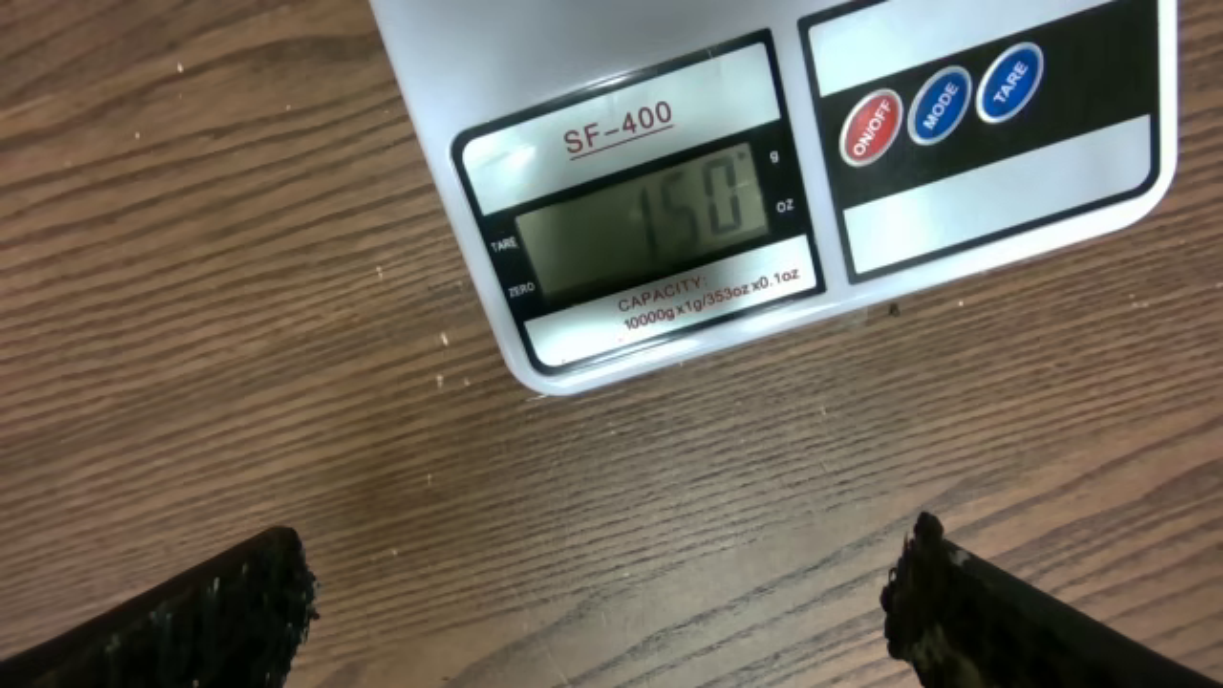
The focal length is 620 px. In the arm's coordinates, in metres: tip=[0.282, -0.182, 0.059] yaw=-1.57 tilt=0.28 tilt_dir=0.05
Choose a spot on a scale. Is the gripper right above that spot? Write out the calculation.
Scale: pixel (729, 169)
Going straight down, the gripper lands at: (615, 429)
Gap right in the picture ≈ 0.023 m
Gap up in the picture ≈ 0.064 m
Picture right, in the arm's axes = (cos(yaw), sin(yaw)) = (cos(-1.57), sin(-1.57)) = (0.001, -1.000)
Picture up, in the arm's axes = (-sin(yaw), cos(yaw)) = (1.000, 0.001)
Move = gap right × picture right + gap up × picture up = 0.023 × (0.001, -1.000) + 0.064 × (1.000, 0.001) = (0.064, -0.023) m
New position = tip + move = (0.282, -0.182) + (0.064, -0.023) = (0.346, -0.205) m
Distance to move = √(0.064² + (-0.023)²) = 0.068 m
Lined up (within 0.02 m)? 0.068 ≥ 0.02, so no
